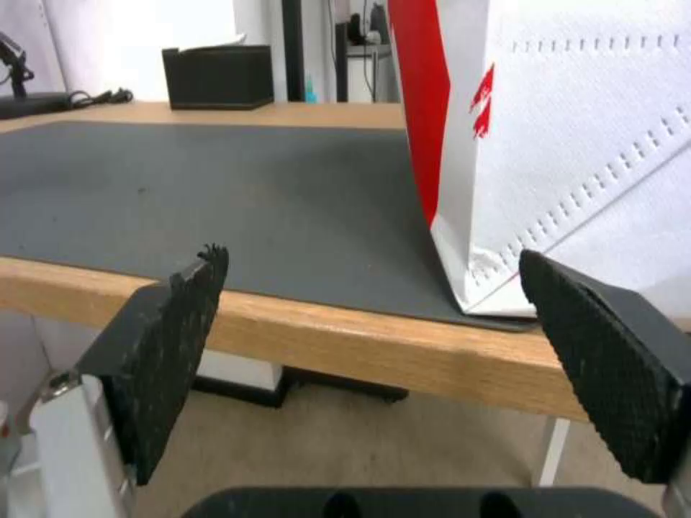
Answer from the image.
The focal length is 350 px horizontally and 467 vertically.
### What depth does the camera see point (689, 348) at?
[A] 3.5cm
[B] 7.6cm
B

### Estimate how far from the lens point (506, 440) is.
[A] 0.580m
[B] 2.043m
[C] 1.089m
C

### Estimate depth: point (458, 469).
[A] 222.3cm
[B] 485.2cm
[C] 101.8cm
C

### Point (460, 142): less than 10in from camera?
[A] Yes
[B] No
A

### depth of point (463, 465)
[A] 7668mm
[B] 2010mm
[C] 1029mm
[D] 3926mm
C

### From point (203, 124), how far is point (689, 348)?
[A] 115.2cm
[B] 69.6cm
B

